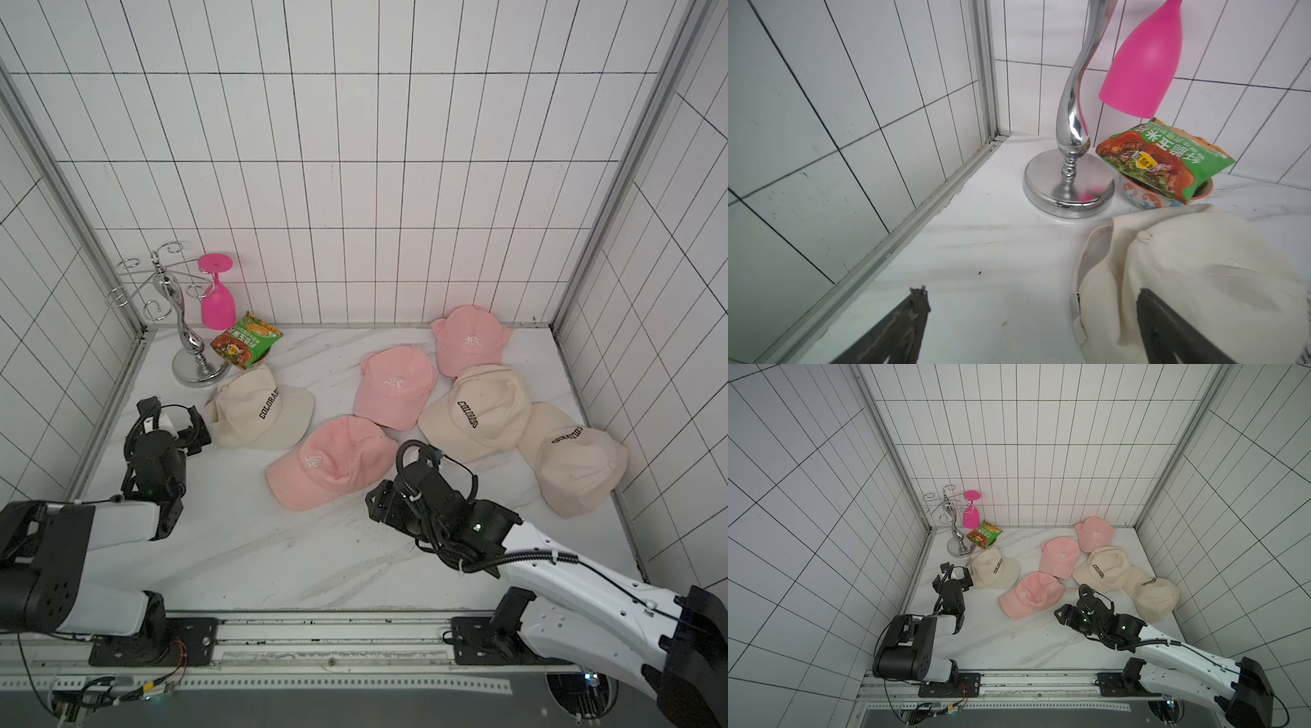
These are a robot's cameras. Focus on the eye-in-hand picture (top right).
fingertip plane to the small patterned bowl at pixel [1141, 198] - 16.2cm
